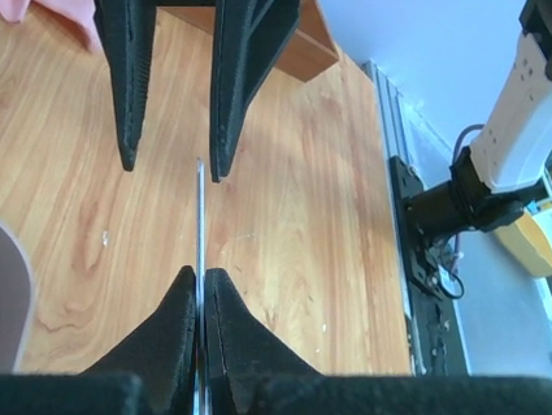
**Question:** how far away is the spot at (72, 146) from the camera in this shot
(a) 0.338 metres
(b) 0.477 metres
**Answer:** (a) 0.338 metres

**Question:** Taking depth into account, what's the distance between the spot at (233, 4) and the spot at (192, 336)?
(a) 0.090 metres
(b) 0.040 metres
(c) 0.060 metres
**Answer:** (a) 0.090 metres

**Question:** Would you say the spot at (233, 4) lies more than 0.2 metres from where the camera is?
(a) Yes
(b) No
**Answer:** (b) No

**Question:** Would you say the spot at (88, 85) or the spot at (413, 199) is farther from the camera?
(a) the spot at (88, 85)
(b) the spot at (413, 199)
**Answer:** (b) the spot at (413, 199)

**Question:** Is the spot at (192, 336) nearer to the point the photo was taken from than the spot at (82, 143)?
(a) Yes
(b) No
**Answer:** (a) Yes

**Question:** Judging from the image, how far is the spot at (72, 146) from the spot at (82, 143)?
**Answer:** 0.009 metres

